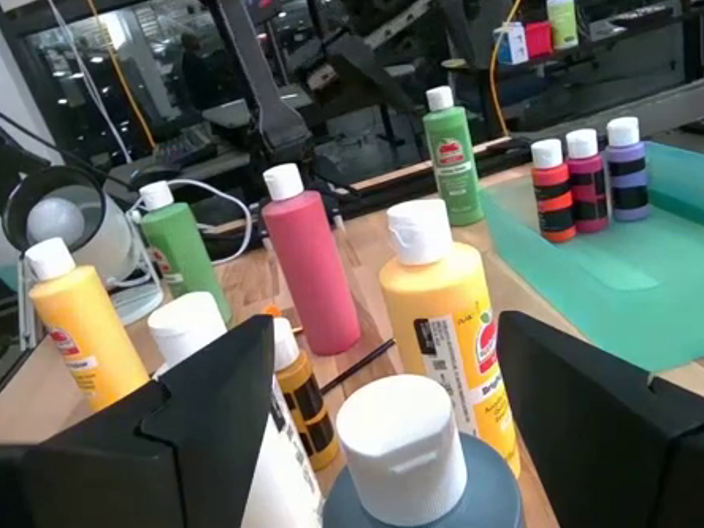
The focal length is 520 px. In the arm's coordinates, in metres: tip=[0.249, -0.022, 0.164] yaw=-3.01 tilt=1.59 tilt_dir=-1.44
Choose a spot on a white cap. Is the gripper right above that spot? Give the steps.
White cap: pixel (397, 433)
Spot straight below the gripper: (433, 454)
Error right in the image ≈ -0.007 m
Error up in the image ≈ 0.005 m
Image right, in the arm's axes = (cos(yaw), sin(yaw)) = (cos(-3.01), sin(-3.01)) = (-0.991, -0.131)
Image up, in the arm's axes = (-sin(yaw), cos(yaw)) = (0.131, -0.991)
Move = error right × image right + error up × image up = -0.007 × (-0.991, -0.131) + 0.005 × (0.131, -0.991) = (0.008, -0.004) m
Target = tip + move = (0.249, -0.022) + (0.008, -0.004) = (0.257, -0.026) m
Length of the move = √(0.008² + (-0.004)²) = 0.009 m
Lined up (within 0.02 m)? 0.009 < 0.02, so yes
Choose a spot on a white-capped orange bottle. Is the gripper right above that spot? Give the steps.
White-capped orange bottle: pixel (88, 335)
Spot straight below the gripper: (433, 454)
Error right in the image ≈ -0.238 m
Error up in the image ≈ 0.241 m
Image right, in the arm's axes = (cos(yaw), sin(yaw)) = (cos(-3.01), sin(-3.01)) = (-0.991, -0.131)
Image up, in the arm's axes = (-sin(yaw), cos(yaw)) = (0.131, -0.991)
Move = error right × image right + error up × image up = -0.238 × (-0.991, -0.131) + 0.241 × (0.131, -0.991) = (0.267, -0.208) m
Target = tip + move = (0.249, -0.022) + (0.267, -0.208) = (0.516, -0.230) m
Length of the move = √(0.267² + (-0.208)²) = 0.338 m
Lined up (within 0.02 m)? 0.338 ≥ 0.02, so no
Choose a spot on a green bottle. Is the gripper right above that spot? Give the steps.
Green bottle: pixel (179, 252)
Spot straight below the gripper: (433, 454)
Error right in the image ≈ -0.206 m
Error up in the image ≈ 0.379 m
Image right, in the arm's axes = (cos(yaw), sin(yaw)) = (cos(-3.01), sin(-3.01)) = (-0.991, -0.131)
Image up, in the arm's axes = (-sin(yaw), cos(yaw)) = (0.131, -0.991)
Move = error right × image right + error up × image up = -0.206 × (-0.991, -0.131) + 0.379 × (0.131, -0.991) = (0.254, -0.349) m
Target = tip + move = (0.249, -0.022) + (0.254, -0.349) = (0.503, -0.371) m
Length of the move = √(0.254² + (-0.349)²) = 0.432 m
Lined up (within 0.02 m)? 0.432 ≥ 0.02, so no
